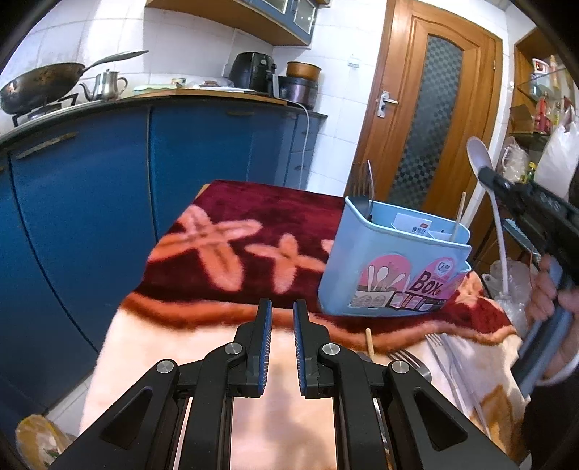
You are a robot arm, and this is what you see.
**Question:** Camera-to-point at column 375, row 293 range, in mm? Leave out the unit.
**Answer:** 203

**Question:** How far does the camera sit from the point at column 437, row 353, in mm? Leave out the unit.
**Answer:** 179

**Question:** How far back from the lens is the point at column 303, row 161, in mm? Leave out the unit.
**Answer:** 1384

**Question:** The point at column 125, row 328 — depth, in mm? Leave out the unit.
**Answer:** 152

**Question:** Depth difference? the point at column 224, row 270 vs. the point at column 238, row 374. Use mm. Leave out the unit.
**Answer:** 173

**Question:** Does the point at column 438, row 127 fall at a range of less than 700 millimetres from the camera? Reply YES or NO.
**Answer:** NO

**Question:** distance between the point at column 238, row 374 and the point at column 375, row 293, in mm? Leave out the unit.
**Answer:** 170

